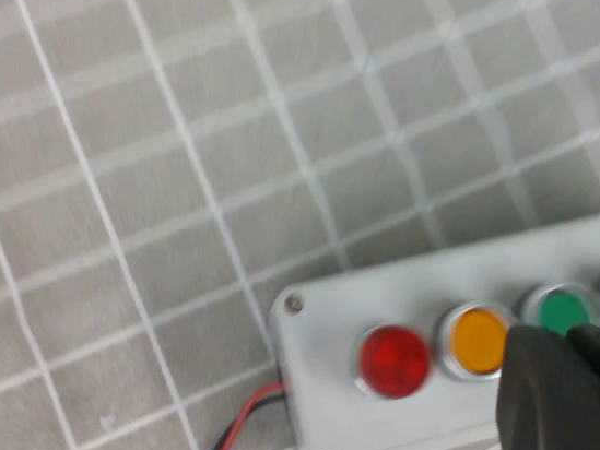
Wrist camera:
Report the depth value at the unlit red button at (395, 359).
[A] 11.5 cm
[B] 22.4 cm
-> [B]
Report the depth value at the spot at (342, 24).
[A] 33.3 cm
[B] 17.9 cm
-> [A]
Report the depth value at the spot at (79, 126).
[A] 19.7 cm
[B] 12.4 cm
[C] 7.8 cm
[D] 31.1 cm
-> [D]
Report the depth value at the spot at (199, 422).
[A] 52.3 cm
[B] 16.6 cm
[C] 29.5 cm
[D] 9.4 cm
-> [C]
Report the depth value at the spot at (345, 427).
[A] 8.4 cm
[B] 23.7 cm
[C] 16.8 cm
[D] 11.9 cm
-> [B]
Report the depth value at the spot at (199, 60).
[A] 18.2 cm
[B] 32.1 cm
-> [B]
